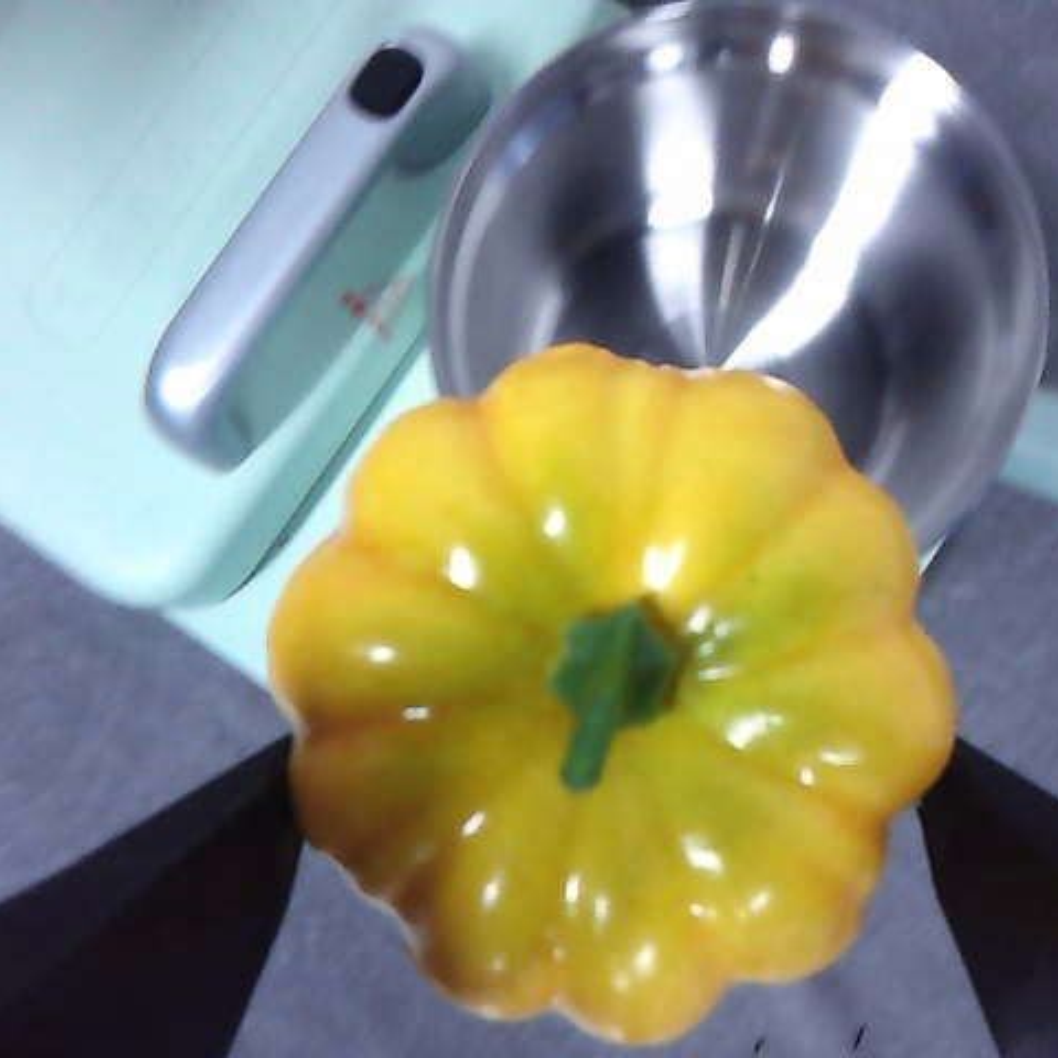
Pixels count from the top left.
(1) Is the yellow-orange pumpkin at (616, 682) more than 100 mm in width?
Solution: No
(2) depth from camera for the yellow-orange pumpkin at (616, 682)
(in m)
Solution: 0.095 m
